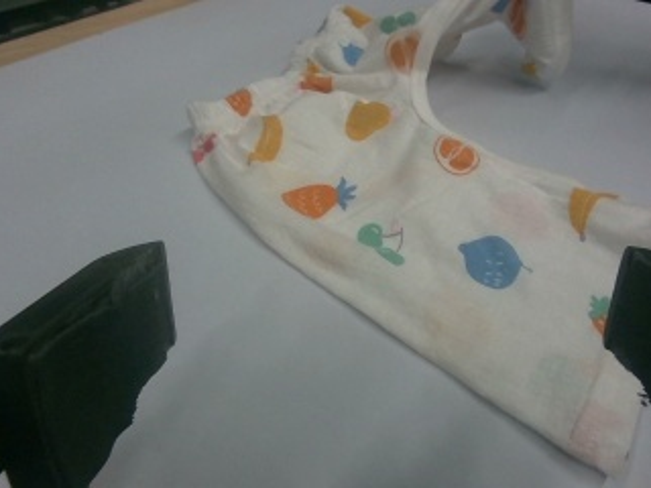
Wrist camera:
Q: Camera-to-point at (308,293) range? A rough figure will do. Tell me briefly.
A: I'd estimate 195 mm.
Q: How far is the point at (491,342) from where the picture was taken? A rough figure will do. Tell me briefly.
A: About 175 mm from the camera.
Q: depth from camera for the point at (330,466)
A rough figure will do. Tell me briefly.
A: Roughly 146 mm from the viewpoint.
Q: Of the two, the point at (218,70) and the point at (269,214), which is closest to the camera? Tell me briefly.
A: the point at (269,214)
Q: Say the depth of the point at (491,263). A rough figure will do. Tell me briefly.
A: 201 mm from the camera.
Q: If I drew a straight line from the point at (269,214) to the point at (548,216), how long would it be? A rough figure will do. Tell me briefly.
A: Approximately 144 mm.
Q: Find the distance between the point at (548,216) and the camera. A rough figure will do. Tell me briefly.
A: The camera is 223 mm from the point at (548,216).
